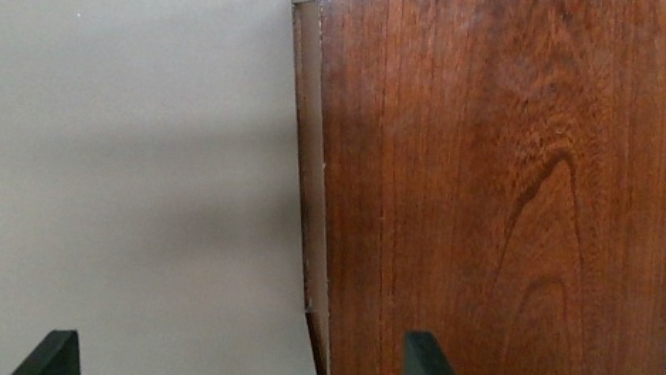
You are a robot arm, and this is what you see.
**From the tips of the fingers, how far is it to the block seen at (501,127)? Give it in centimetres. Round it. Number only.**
25

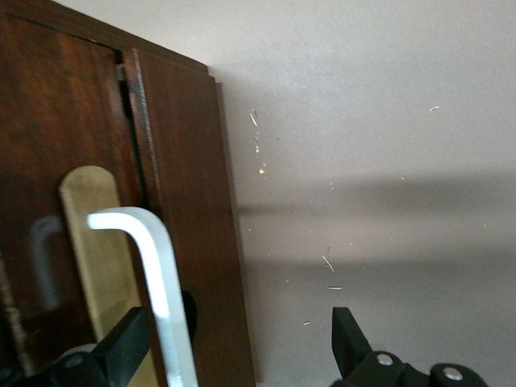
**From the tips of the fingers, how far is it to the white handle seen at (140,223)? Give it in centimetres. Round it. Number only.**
7

